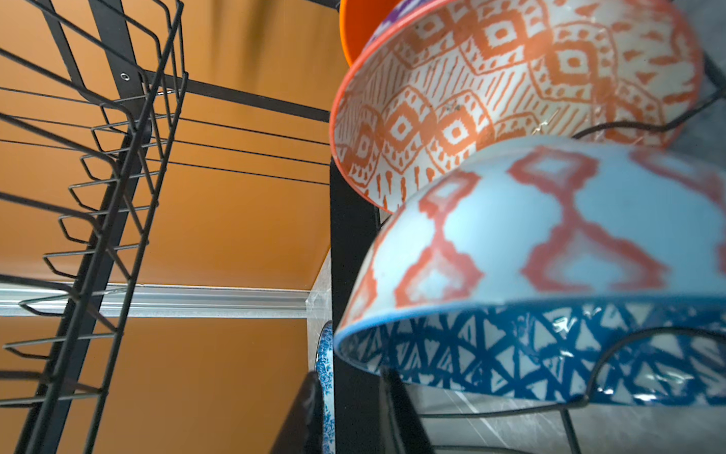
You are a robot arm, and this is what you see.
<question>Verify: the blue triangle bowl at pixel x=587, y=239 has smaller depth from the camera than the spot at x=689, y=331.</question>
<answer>Yep</answer>
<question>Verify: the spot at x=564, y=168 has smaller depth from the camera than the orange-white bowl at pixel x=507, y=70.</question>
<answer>Yep</answer>
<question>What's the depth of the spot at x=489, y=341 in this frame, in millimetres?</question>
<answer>146 mm</answer>
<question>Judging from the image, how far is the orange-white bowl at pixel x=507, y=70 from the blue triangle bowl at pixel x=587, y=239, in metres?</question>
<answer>0.117 m</answer>
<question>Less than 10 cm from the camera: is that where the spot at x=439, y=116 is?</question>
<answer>Nope</answer>
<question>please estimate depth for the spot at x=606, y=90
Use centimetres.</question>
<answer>12.9 cm</answer>
